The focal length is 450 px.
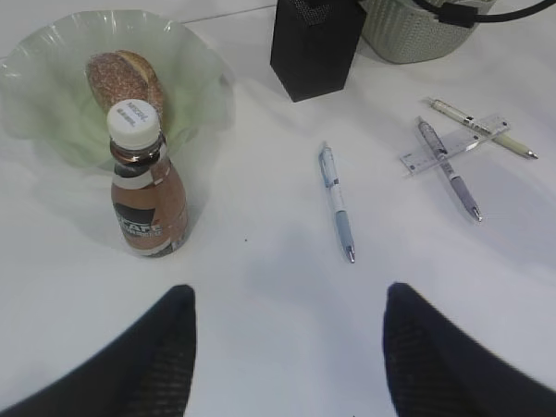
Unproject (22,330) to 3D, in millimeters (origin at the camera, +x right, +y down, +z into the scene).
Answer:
(-207, 99, 378)

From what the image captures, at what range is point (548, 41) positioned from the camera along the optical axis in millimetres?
670

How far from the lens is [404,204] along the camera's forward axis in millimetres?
488

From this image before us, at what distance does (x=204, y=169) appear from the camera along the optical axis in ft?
1.576

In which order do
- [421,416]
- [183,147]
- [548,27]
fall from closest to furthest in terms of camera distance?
1. [421,416]
2. [183,147]
3. [548,27]

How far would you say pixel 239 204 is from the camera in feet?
1.518

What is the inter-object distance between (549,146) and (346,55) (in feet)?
0.911

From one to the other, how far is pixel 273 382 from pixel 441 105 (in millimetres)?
386

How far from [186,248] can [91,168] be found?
0.133m

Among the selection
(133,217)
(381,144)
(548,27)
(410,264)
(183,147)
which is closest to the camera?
(133,217)

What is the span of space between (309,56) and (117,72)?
19.8cm

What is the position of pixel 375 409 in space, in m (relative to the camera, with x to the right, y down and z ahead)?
(0.079, 0.164, 0.379)

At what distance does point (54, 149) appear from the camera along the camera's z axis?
428mm

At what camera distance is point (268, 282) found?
424mm

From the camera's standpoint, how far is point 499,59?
2.081 feet

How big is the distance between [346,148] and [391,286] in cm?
16.8

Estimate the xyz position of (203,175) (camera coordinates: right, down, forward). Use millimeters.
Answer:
(-78, -35, 477)

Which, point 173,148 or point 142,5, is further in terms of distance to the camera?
point 142,5

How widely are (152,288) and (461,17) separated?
39.7 centimetres

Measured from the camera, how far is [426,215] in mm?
484

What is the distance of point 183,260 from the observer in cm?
42.5

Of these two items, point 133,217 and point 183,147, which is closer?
point 133,217
